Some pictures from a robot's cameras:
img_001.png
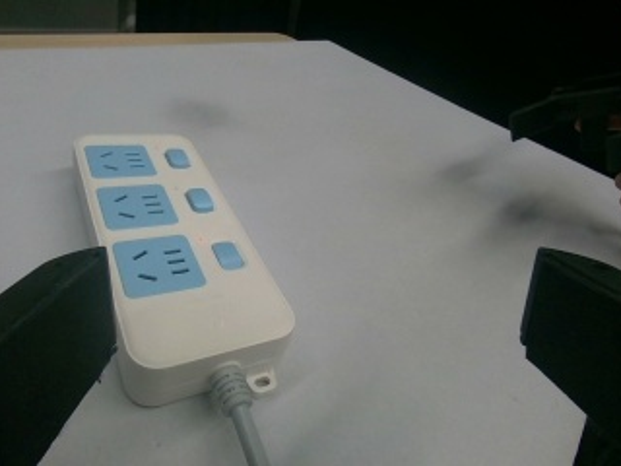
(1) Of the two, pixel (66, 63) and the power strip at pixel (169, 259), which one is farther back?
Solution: pixel (66, 63)
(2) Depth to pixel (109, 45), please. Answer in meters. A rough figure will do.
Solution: ~0.42 meters
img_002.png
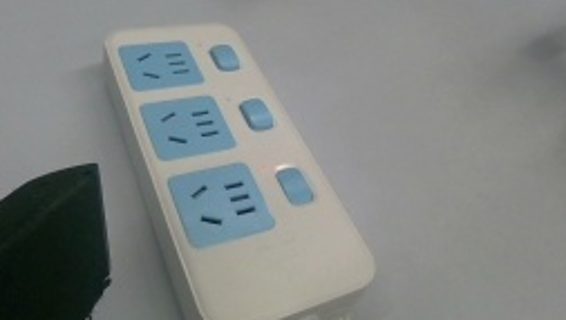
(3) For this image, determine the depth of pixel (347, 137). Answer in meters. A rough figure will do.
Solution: ~0.27 meters
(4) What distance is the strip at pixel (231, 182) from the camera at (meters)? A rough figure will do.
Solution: ~0.20 meters
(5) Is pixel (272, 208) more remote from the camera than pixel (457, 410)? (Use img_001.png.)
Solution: yes
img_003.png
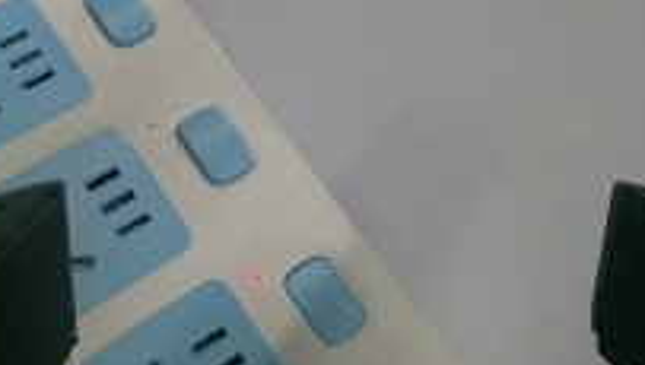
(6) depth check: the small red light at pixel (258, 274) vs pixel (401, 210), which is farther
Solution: pixel (401, 210)
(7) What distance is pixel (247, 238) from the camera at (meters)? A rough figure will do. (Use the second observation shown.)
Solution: ~0.18 meters
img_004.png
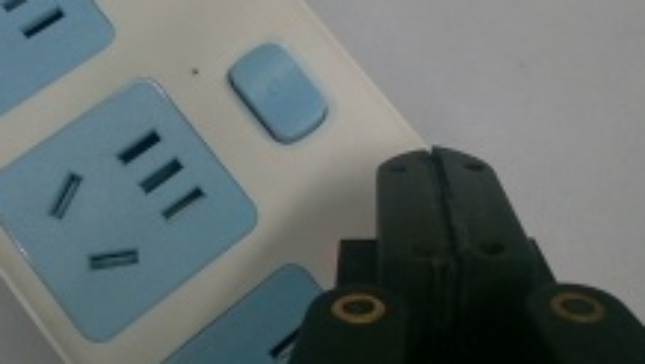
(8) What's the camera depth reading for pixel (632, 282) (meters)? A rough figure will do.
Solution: ~0.14 meters
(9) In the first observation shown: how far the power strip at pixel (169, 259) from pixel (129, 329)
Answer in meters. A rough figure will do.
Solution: ~0.04 meters
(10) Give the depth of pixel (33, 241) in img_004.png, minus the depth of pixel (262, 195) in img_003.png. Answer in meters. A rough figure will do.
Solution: -0.04 meters
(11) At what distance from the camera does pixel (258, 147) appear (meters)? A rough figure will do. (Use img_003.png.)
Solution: ~0.16 meters
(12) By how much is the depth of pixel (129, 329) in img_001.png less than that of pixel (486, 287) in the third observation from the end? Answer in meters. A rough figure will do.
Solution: 0.07 meters
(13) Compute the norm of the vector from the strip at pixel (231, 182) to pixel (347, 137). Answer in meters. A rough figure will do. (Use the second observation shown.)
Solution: ~0.10 meters
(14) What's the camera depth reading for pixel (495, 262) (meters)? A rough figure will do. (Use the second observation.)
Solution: ~0.24 meters
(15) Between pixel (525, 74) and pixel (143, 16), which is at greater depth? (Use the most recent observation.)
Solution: pixel (525, 74)
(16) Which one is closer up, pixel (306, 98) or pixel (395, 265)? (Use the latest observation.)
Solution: pixel (395, 265)
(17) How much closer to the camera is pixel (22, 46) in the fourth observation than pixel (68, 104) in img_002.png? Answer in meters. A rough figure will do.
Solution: 0.13 meters
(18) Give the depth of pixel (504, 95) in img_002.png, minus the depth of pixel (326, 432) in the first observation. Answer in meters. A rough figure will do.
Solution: 0.16 meters
